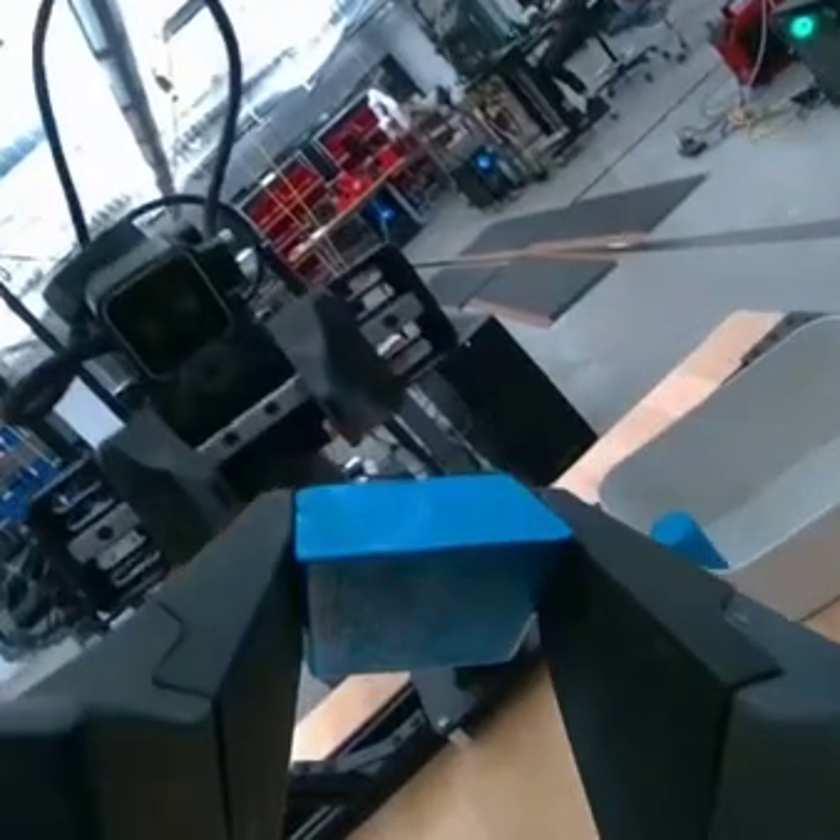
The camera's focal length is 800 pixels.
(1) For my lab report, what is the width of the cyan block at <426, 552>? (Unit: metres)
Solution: 0.028 metres, roughly.
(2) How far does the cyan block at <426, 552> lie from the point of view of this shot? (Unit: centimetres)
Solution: 8.6 centimetres from the camera.
